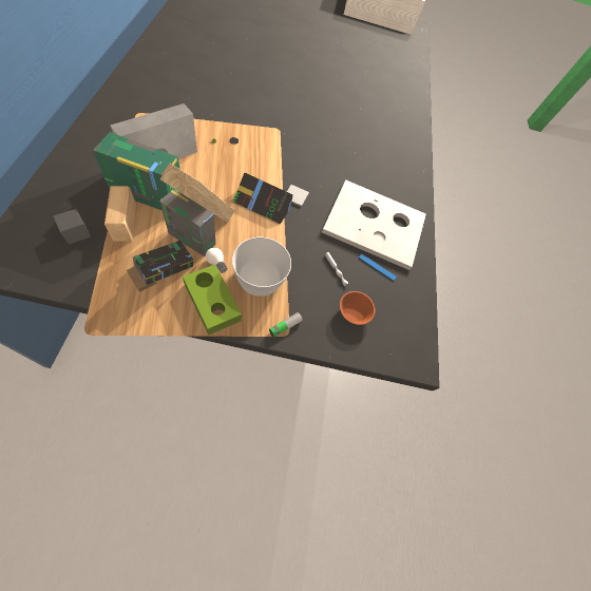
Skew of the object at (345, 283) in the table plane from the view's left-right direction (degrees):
62
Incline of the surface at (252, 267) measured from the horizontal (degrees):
1
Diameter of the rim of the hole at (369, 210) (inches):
2
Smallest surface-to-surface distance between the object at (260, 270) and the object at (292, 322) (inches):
2
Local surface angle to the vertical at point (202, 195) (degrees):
0
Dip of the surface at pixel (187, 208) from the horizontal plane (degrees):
0
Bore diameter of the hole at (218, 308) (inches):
1
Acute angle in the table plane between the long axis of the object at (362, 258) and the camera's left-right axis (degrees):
35
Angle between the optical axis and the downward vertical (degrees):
29
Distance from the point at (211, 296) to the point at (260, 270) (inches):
5
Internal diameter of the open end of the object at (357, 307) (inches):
3
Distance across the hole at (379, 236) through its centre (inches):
1
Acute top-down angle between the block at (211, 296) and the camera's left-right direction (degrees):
60
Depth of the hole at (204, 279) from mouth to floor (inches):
1
